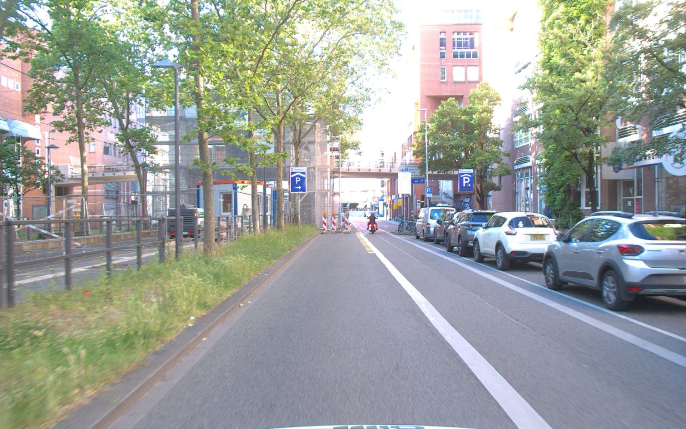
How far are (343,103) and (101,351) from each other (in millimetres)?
45098

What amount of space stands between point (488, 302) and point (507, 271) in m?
6.06

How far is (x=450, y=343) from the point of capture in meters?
6.97

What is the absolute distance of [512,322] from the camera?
8331mm

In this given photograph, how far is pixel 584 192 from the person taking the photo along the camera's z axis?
2865 cm

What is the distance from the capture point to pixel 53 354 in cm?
521

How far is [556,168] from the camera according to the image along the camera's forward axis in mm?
25254

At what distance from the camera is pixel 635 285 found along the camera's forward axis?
358 inches

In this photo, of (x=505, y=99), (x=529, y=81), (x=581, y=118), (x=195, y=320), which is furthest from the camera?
(x=505, y=99)

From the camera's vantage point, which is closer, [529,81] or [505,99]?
[529,81]

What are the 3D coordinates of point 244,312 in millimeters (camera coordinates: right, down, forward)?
(-1629, 1508, 9011)

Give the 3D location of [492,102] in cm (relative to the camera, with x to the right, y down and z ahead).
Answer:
(1071, -766, 4283)

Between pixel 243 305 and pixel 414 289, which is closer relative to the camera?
pixel 243 305

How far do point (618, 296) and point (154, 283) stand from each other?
7616 millimetres

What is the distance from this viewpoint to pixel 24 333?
18.9 ft

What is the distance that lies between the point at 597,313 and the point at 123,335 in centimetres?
706

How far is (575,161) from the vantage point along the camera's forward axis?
25003 millimetres

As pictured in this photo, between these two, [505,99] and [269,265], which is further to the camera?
[505,99]

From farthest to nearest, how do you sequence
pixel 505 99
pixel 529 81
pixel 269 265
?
pixel 505 99, pixel 529 81, pixel 269 265

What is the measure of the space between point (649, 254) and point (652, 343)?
246 cm

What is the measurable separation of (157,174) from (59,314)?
4375cm

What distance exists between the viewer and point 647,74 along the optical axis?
641 inches

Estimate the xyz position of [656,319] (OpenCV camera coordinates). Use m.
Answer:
(4.67, 1.56, 8.74)
